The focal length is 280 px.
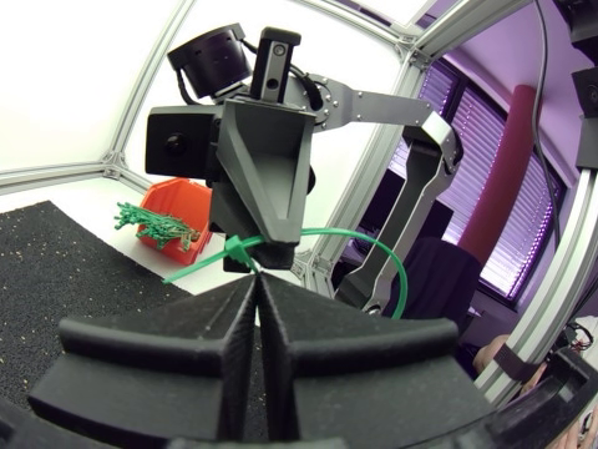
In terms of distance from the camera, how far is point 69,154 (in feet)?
1.787

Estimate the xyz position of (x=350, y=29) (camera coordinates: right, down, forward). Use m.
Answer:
(0.176, -0.569, 0.686)

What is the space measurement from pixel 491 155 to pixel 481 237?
3.339 ft

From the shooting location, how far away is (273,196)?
11.9 cm

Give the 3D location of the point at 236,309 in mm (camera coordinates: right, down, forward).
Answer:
(-15, 21, 65)

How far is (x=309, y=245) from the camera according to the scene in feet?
2.793

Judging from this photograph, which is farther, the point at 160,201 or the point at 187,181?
the point at 187,181

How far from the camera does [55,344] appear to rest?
0.660ft

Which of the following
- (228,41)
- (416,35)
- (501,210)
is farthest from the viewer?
(501,210)

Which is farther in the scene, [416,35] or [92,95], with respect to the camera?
[416,35]

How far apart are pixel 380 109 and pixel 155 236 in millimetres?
364

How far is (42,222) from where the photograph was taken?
0.345 meters

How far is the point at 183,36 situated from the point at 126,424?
3.119 feet

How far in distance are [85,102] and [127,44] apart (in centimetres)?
20.2

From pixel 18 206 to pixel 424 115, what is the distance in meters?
0.735

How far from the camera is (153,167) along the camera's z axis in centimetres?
16.5

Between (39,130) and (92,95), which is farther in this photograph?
(92,95)

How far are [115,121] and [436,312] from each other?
1.315 m

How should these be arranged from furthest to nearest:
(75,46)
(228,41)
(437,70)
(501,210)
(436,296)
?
(437,70) → (501,210) → (436,296) → (75,46) → (228,41)

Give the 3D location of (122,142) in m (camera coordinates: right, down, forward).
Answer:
(-0.546, -0.252, 0.731)

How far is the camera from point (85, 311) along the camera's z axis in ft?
0.899

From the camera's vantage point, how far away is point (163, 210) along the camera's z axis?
627 mm

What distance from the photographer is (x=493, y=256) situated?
8.965ft
